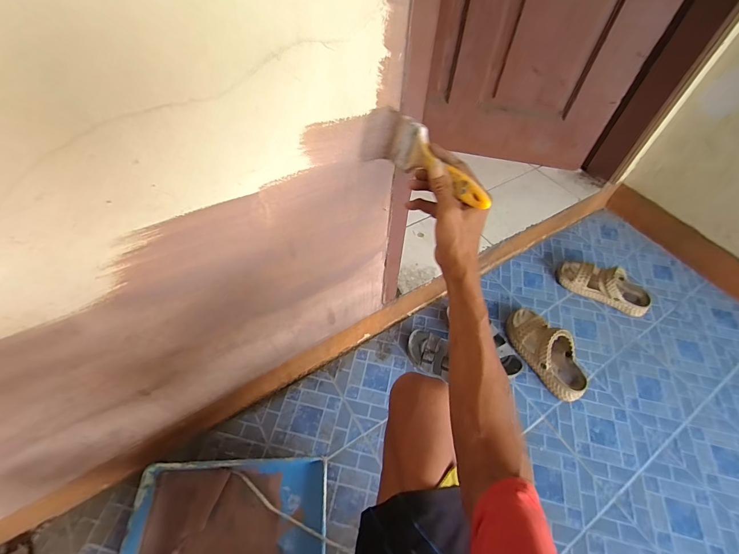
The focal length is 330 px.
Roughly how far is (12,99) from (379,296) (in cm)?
64.9

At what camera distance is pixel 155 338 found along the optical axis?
19.34 inches

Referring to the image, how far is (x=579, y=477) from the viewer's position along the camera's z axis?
0.755 metres

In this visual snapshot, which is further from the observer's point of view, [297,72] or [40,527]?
[40,527]

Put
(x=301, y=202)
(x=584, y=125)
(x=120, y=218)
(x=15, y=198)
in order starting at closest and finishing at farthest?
(x=15, y=198) → (x=120, y=218) → (x=301, y=202) → (x=584, y=125)

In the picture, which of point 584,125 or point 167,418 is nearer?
point 167,418

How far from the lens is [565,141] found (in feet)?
3.765

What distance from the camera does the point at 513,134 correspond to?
1164 millimetres

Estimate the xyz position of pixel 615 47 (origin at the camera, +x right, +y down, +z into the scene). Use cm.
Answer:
(71.0, -66.2, 95.6)

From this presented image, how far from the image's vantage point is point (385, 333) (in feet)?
3.075

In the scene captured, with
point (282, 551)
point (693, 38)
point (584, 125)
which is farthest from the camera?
point (584, 125)

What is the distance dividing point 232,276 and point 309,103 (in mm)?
267

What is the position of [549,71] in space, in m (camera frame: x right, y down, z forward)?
(0.544, -0.622, 1.000)

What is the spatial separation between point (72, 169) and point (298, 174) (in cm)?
22.2

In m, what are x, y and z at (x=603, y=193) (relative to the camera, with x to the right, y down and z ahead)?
(0.855, -0.304, 1.211)

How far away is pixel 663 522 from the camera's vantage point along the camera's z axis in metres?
0.722

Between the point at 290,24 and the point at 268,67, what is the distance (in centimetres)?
4.2

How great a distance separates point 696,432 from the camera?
825 mm

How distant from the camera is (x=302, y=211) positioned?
1.558 ft

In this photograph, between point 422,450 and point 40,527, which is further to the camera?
point 40,527

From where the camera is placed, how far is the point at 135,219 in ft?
1.170

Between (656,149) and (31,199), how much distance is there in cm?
159.9

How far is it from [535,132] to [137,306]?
1257 millimetres
